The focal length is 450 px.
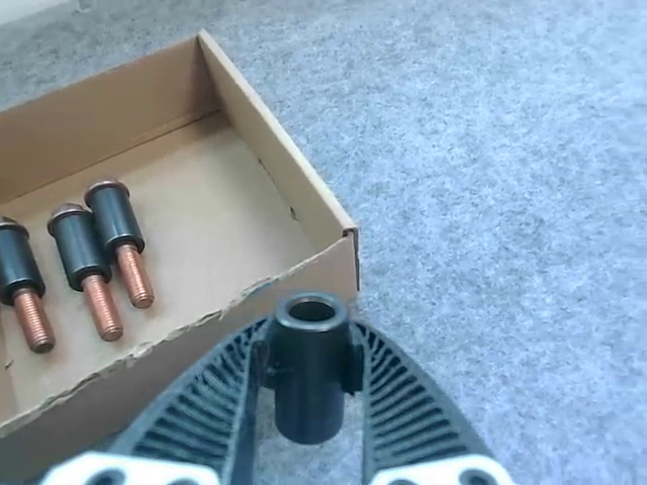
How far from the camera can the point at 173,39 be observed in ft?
1.065

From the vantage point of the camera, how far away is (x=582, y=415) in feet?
0.552

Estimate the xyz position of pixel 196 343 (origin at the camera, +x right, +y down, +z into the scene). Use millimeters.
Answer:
(-48, 34, 157)

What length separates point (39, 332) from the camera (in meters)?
0.194

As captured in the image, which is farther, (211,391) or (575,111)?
(575,111)

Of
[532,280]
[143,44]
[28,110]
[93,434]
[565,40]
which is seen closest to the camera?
[93,434]

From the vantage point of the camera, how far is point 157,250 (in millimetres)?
223

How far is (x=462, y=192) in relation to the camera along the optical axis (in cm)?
22.9

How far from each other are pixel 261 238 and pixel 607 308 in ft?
0.510

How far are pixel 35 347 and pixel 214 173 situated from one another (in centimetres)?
11.6

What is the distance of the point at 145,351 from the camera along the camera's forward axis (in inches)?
5.71

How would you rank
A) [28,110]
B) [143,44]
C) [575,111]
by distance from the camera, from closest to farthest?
[28,110] < [575,111] < [143,44]

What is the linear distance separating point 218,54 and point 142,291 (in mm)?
119

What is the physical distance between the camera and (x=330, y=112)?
0.882 ft

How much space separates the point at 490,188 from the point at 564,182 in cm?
3.6

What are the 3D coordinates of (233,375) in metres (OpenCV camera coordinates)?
(-0.023, 0.029, 0.101)

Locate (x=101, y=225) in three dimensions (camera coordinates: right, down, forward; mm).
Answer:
(-109, -8, 214)

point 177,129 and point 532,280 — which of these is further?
point 177,129

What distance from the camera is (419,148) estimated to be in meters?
0.248

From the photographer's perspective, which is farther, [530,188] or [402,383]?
[530,188]

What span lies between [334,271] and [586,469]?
0.112 m

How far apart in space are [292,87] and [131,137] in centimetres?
9.9

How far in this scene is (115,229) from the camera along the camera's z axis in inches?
8.29
